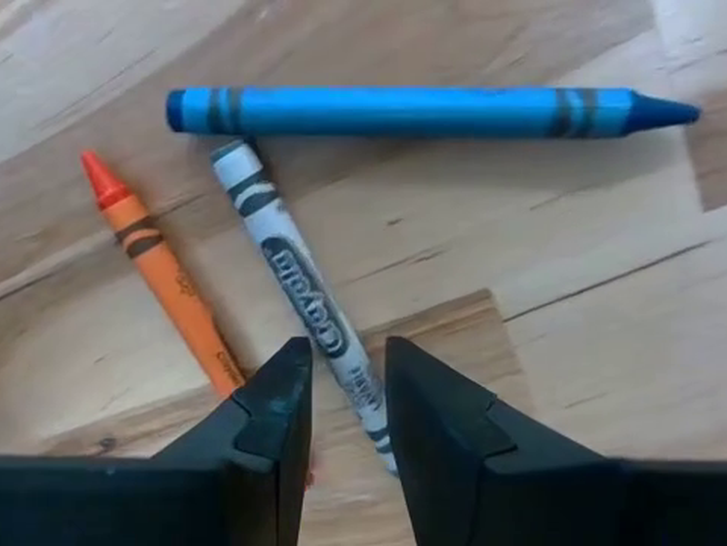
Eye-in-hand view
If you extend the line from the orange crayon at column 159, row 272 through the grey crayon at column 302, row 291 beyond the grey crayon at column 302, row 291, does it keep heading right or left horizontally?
right
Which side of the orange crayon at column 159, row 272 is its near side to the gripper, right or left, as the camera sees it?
right
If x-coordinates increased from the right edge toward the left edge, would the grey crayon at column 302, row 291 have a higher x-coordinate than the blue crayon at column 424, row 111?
yes
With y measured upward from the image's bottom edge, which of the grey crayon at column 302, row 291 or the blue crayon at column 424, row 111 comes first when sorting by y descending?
the blue crayon
